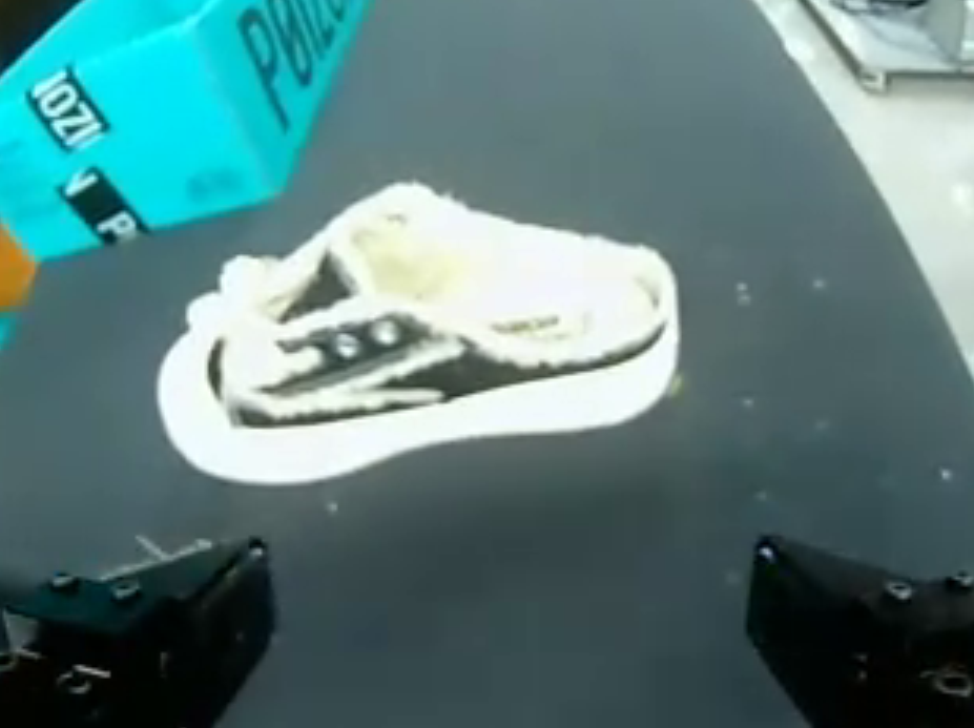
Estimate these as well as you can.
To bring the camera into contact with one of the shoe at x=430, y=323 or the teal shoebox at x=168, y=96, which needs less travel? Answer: The shoe
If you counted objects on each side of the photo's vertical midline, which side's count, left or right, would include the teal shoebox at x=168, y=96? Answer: Left
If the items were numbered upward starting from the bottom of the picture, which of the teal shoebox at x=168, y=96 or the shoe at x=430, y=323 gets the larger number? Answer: The teal shoebox
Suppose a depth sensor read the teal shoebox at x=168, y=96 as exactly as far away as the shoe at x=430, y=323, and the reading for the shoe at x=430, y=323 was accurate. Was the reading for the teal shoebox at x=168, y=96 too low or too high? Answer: Too low
